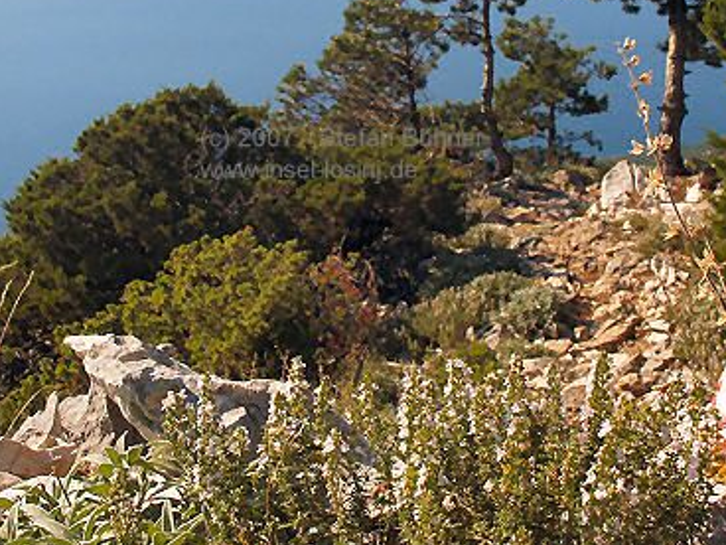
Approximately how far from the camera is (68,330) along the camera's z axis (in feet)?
33.8

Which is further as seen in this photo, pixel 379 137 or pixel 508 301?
pixel 379 137

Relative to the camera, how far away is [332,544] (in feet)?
8.63

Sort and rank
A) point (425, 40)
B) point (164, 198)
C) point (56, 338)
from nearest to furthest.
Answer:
point (56, 338)
point (164, 198)
point (425, 40)

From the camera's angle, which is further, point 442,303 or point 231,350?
point 442,303

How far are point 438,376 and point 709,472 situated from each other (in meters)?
0.70

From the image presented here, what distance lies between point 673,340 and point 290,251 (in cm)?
372

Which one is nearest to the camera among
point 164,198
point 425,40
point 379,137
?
point 164,198

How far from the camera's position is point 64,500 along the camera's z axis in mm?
2824

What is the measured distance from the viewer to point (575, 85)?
24.8m

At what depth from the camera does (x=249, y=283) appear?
30.4 feet

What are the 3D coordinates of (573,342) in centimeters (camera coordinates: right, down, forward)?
(185, 60, 935)

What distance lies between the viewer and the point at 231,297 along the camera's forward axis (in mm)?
9073

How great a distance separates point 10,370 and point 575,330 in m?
5.47

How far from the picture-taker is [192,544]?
2.70m

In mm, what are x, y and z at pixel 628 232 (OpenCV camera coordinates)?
(3185, -503, 12577)

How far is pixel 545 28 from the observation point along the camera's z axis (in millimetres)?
24961

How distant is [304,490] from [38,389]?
5.56 m

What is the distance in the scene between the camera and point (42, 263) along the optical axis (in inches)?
493

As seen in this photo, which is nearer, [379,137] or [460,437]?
[460,437]

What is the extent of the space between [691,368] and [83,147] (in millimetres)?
9869

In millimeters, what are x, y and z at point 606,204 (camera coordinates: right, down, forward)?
(3486, -992, 14936)

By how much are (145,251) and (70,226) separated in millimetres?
1009
